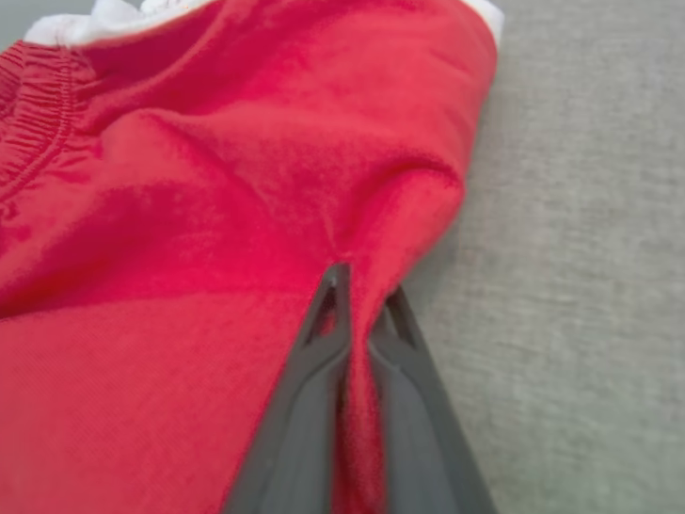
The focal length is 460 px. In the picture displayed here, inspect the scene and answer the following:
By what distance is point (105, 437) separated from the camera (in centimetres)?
10.8

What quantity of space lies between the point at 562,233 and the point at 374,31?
0.264 ft

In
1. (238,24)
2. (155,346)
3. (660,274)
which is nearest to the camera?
(660,274)

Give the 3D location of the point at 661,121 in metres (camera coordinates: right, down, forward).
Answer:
(0.088, -0.037, 0.120)

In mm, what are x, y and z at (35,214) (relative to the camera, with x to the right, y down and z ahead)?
(-98, -14, 149)

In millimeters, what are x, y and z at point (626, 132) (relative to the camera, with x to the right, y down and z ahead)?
(78, -34, 120)

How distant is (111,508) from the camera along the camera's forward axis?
98mm

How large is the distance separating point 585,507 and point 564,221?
0.206 ft

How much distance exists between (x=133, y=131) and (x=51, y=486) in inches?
3.91

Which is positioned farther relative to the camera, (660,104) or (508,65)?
(508,65)

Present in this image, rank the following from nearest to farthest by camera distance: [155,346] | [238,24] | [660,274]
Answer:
[660,274] → [155,346] → [238,24]

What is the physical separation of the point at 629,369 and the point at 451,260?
0.044 meters

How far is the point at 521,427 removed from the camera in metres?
0.089

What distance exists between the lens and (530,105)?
0.135 meters

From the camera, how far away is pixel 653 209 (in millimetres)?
105

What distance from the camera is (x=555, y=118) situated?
0.129 meters

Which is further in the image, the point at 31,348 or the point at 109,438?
the point at 31,348

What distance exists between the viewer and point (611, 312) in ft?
0.313

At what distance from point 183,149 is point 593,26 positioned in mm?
142

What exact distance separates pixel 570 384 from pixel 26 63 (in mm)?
210

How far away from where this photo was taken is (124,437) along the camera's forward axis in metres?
0.107

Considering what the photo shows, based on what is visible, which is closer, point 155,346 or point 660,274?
point 660,274

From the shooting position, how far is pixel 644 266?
99mm
